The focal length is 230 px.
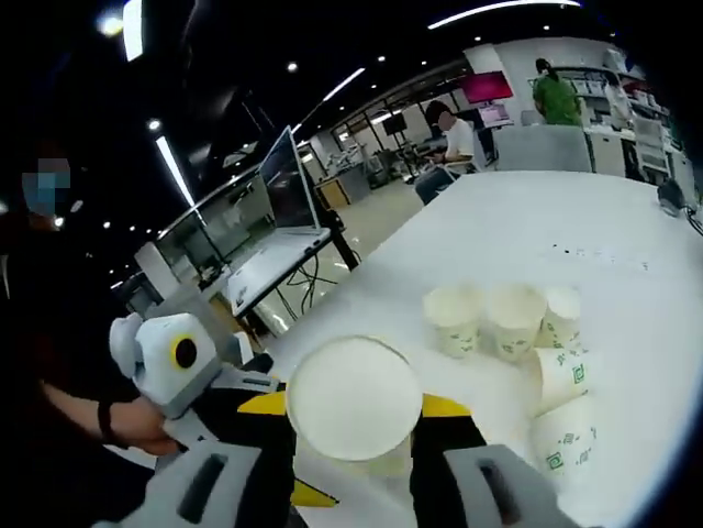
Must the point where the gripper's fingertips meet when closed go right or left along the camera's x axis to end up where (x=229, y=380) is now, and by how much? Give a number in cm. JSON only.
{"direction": "left", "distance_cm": 12.0}

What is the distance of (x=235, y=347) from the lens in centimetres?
84.3

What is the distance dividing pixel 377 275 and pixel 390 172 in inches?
198.28

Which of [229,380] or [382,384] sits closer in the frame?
[382,384]

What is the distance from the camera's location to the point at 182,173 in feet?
10.301

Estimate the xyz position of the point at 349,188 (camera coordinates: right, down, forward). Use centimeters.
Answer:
(-5.2, -196.8, 457.0)

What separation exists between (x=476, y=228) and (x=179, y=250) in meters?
5.739

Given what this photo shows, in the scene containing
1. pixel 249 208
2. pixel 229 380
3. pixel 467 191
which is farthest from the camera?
pixel 249 208

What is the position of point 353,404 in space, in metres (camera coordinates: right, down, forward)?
(0.000, 0.044, 0.075)

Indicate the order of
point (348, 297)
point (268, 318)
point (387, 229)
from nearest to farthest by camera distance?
point (348, 297) → point (268, 318) → point (387, 229)

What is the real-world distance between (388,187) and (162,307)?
15.638 feet

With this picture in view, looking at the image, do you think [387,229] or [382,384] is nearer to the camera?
[382,384]

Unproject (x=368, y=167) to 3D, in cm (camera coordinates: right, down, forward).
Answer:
(37.1, -261.6, 480.0)

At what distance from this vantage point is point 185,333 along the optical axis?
0.133m

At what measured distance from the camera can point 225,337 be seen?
33.45 inches

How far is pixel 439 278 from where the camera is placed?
440mm

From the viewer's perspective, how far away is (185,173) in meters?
3.274

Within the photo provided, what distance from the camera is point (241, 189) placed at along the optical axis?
470.2cm

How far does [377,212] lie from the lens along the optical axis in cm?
351.7

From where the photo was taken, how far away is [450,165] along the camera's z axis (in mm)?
1555

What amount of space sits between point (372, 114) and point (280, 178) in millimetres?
5579

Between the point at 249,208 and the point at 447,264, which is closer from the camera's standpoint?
the point at 447,264

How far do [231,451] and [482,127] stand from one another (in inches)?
168.41

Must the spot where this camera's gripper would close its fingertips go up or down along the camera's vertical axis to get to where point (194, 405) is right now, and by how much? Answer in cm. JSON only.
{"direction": "down", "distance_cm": 4.3}

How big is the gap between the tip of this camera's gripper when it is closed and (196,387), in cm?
13.9

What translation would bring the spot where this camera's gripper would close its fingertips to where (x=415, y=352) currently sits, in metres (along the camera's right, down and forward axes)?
(0.085, 0.051, 0.201)

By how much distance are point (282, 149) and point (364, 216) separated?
11.029 ft
